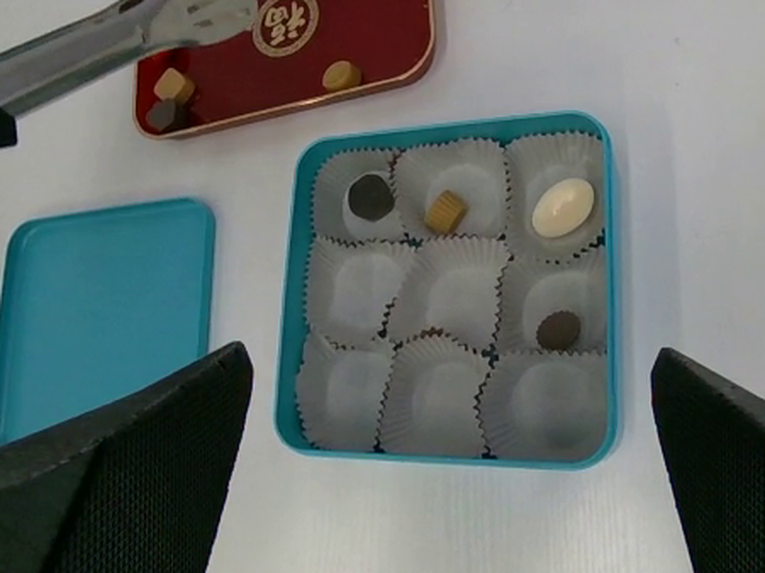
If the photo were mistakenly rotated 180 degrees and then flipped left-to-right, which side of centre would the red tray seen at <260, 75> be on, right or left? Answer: Left
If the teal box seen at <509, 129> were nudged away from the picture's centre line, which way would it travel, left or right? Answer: Right
